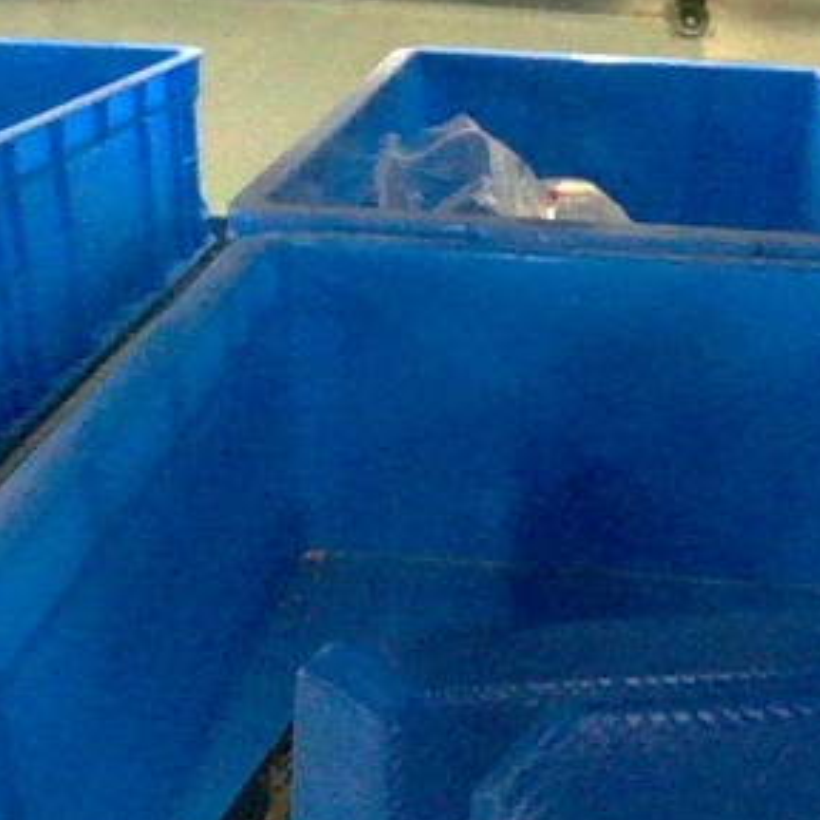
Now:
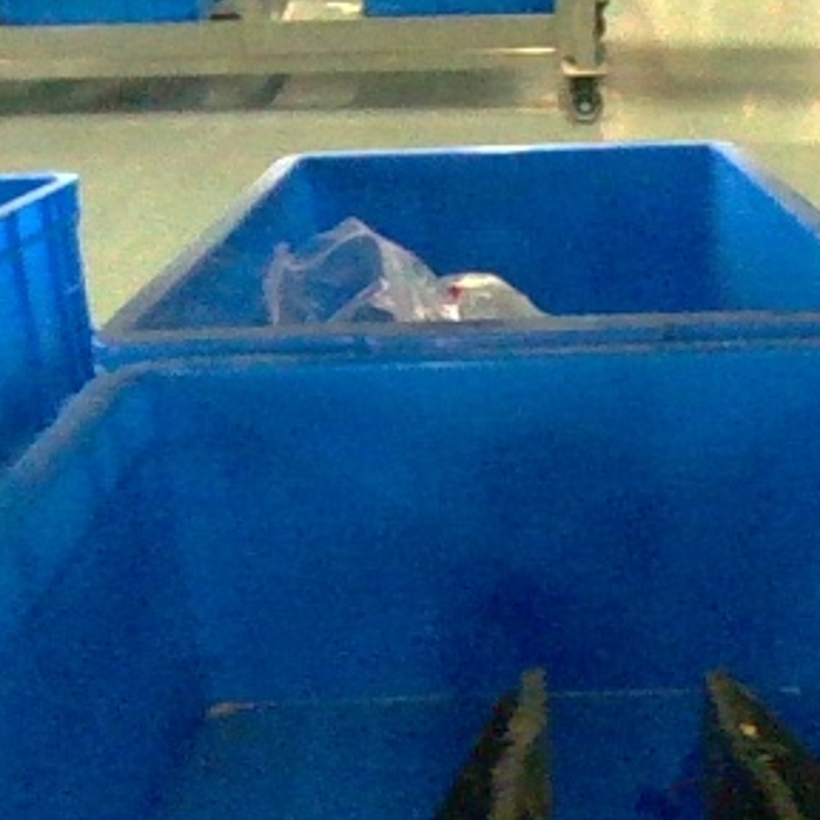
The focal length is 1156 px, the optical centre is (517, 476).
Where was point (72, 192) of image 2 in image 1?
[194, 65]
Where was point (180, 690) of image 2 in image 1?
[281, 532]
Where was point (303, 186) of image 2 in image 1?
[415, 79]
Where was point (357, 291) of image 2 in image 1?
[461, 186]
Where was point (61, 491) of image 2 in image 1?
[205, 338]
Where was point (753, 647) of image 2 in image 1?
[802, 549]
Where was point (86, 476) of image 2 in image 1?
[224, 329]
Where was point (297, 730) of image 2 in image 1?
[380, 580]
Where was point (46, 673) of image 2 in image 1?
[184, 495]
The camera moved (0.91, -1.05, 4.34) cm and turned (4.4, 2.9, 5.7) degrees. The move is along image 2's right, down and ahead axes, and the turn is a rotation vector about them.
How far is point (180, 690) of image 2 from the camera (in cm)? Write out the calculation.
In image 1: (281, 532)
Lens distortion: small
Corrected for the turn = (281, 532) rotated by (-4.4, -2.9, -5.7) degrees = (229, 649)
Shift in x = 229 - 180 = 49 px
Pixels from centre = 229 - 517 = -288 px
Depth = (focal length * move right - pixels from centre * move ahead) / shift = (1156 * 0.91 - (-288) * 4.34) / 49 = (1051.96 - (-1249.92)) / 49 = 2301.88 / 49 = 47.0 cm
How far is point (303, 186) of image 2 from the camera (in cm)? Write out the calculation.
In image 1: (415, 79)
Lens distortion: small
Corrected for the turn = (415, 79) rotated by (-4.4, -2.9, -5.7) degrees = (325, 188)
Shift in x = 325 - 303 = 22 px
Pixels from centre = 325 - 517 = -192 px
Depth = (focal length * move right - pixels from centre * move ahead) / shift = (1156 * 0.91 - (-192) * 4.34) / 22 = (1051.96 - (-833.28)) / 22 = 1885.24 / 22 = 85.7 cm
